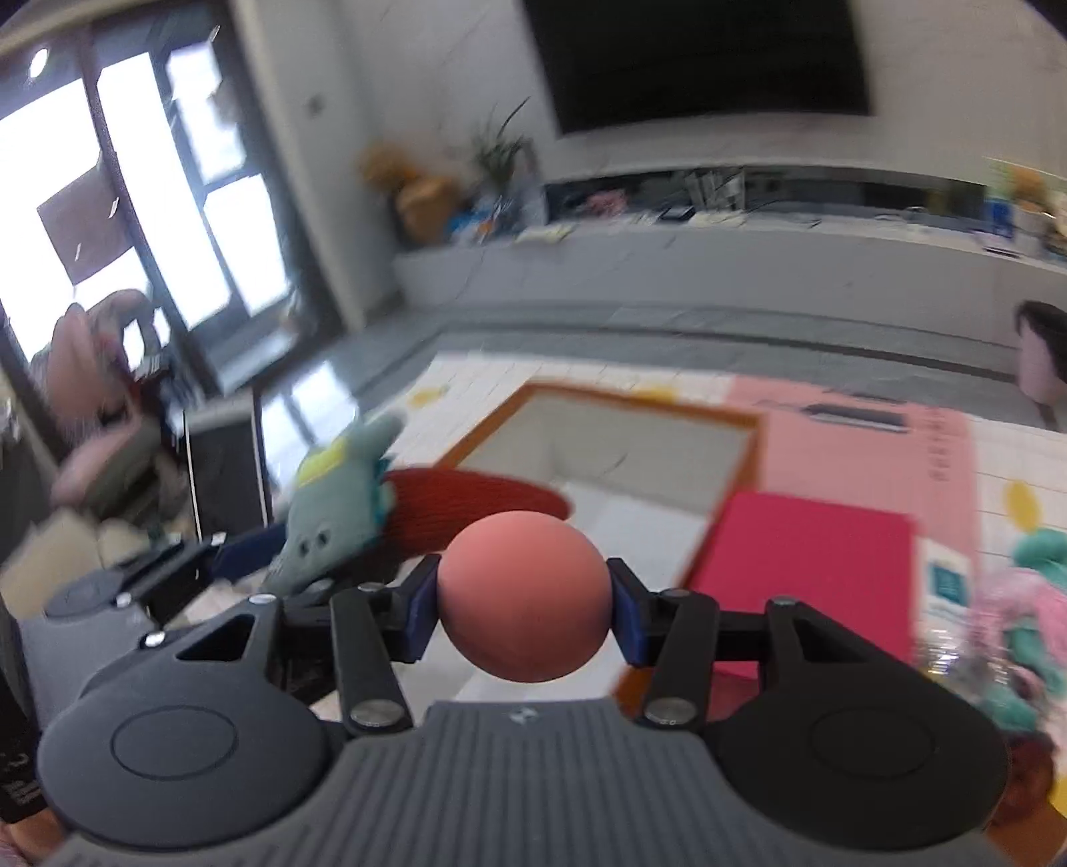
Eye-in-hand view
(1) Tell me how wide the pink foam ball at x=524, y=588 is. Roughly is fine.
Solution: The pink foam ball at x=524, y=588: about 4 centimetres.
